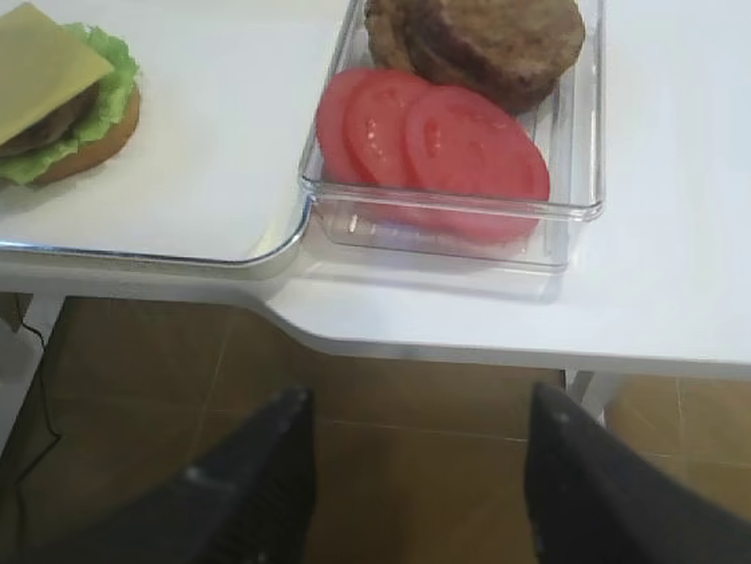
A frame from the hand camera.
[request] Is the hamburger near (x=66, y=106) positioned to the left or right of the gripper in this frame? Reply in plain English.
[reply] Left, I think.
[request] Is it a move to the right to line the TCP up with the yellow cheese slice?
[reply] No.
[request] What's the approach-axis offset to the hamburger near (x=66, y=106) from the fingertips? Reply in plain English.
[reply] I'd say 239 mm.
[request] In the end effector's frame, what's the up/down move from the current aim to the yellow cheese slice? Reply in plain English.
[reply] 62 mm up.
